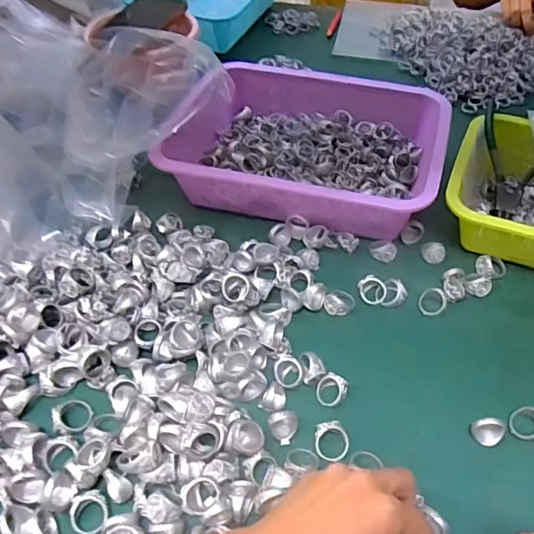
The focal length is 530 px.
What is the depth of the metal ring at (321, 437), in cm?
41.9
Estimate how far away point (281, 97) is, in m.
0.593
